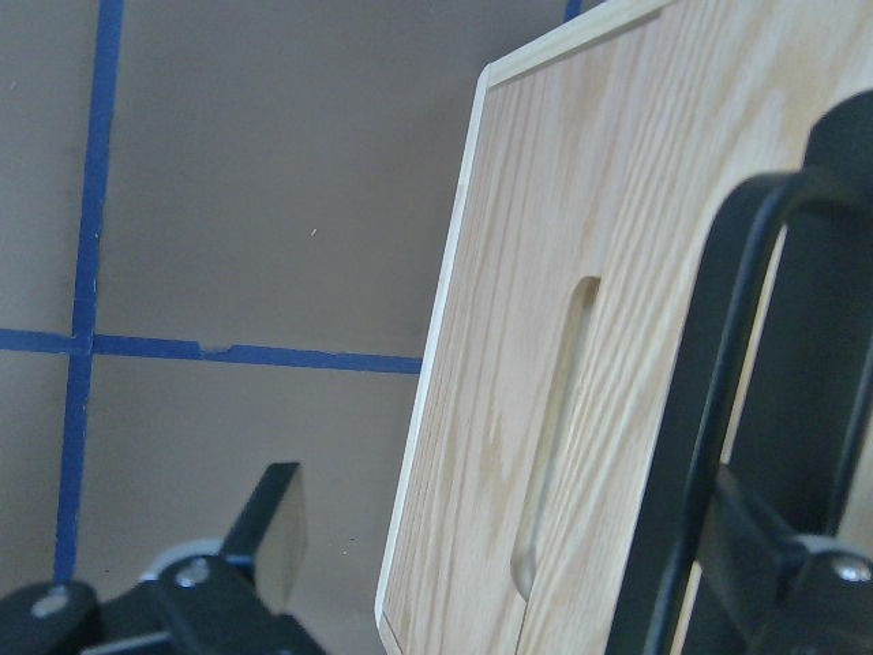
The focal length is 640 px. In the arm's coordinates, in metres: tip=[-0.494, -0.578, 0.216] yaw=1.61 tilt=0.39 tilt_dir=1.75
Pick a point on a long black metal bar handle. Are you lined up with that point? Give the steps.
Long black metal bar handle: pixel (765, 204)
Going straight down, the gripper lands at: (333, 342)
Gap right in the image: about 0.038 m
Gap up in the image: about 0.067 m
Image right, in the arm's axes = (cos(yaw), sin(yaw)) = (cos(1.61), sin(1.61)) = (-0.039, 0.999)
Image up, in the arm's axes = (-sin(yaw), cos(yaw)) = (-0.999, -0.039)
Move = gap right * image right + gap up * image up = 0.038 * (-0.039, 0.999) + 0.067 * (-0.999, -0.039) = (-0.068, 0.035) m
Goal = tip + move = (-0.494, -0.578) + (-0.068, 0.035) = (-0.562, -0.543) m
Length of the move = sqrt((-0.068)^2 + 0.035^2) = 0.076 m
Lined up (within 0.02 m)? 0.076 >= 0.02, so no
